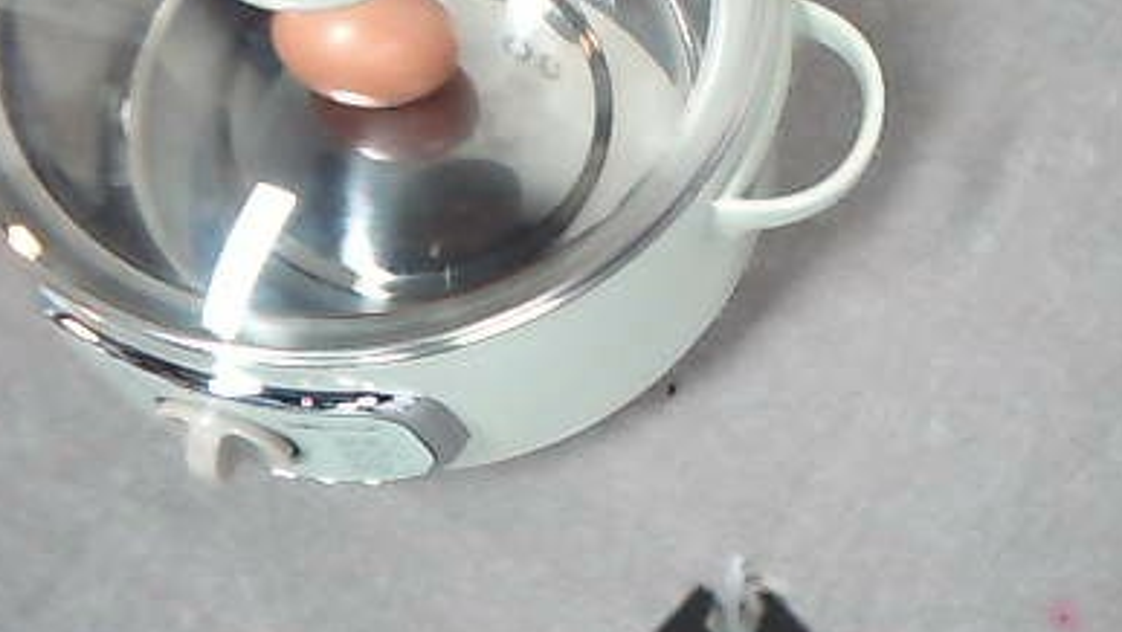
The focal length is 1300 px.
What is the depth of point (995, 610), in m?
0.451
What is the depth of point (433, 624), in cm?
44.3
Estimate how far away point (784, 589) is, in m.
0.451
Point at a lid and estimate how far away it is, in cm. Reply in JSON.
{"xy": [221, 210], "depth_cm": 44.0}
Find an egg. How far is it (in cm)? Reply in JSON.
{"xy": [384, 50], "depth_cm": 41.1}
